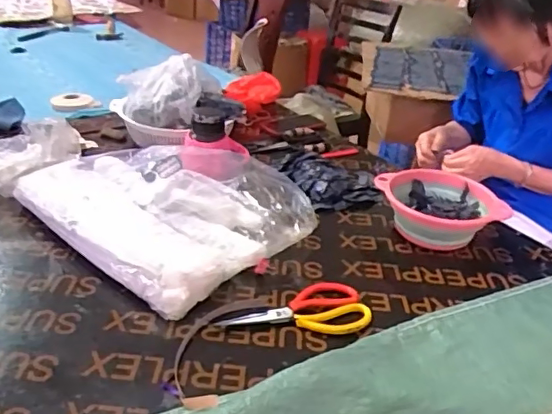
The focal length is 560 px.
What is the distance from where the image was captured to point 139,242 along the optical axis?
2.608 feet

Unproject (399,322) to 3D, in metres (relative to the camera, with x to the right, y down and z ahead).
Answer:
(0.172, 0.161, 0.785)

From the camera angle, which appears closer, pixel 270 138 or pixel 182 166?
pixel 182 166

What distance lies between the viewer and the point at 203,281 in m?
0.759

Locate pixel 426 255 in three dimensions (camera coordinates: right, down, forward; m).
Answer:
(0.253, 0.082, 0.946)

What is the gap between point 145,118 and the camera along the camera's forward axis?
3.720 feet

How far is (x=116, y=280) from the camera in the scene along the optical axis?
78.6cm

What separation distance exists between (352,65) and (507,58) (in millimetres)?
1613

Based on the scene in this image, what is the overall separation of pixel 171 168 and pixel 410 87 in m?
0.824

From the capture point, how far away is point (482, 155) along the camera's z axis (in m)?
1.153

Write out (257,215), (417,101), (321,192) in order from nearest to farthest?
(257,215) → (321,192) → (417,101)

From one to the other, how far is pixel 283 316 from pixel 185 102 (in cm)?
54.2

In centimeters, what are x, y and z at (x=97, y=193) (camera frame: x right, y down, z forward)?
(-29.2, -2.2, 91.0)

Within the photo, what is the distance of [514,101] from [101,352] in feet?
3.211

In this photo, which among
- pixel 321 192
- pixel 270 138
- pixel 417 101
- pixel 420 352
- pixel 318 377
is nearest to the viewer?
pixel 318 377

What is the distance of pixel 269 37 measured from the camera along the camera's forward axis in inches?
104.77

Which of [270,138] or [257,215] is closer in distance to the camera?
[257,215]

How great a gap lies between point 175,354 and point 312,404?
185 mm

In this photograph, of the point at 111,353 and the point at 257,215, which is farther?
the point at 257,215

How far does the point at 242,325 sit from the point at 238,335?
1.7 centimetres

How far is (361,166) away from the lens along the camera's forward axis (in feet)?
4.010

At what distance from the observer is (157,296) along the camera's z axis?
74.3 centimetres

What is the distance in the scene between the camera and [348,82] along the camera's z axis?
269.7 cm
